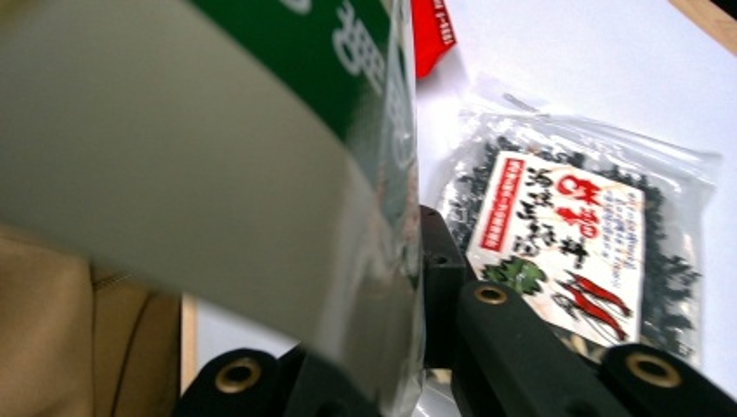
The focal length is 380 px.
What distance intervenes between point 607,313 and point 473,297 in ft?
0.604

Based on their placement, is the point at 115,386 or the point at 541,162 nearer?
the point at 115,386

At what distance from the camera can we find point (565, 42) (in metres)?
0.375

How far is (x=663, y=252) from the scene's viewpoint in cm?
23.5

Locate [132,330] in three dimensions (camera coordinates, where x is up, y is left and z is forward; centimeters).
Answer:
(-8.1, 15.7, 25.0)

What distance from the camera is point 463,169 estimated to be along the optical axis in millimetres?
277

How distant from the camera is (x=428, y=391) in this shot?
203 mm

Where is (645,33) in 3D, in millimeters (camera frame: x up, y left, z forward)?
(178, -282, 379)

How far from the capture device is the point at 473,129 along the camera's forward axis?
11.82 inches

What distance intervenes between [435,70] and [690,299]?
0.263m

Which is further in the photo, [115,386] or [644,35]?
[644,35]

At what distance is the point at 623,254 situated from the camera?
9.04 inches

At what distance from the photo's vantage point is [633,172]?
27.4 centimetres

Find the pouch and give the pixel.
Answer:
(218, 183)

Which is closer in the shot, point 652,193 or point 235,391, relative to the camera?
point 235,391

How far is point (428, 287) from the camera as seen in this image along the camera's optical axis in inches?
3.25

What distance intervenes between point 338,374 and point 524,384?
1.05 inches

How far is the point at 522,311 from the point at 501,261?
0.561ft
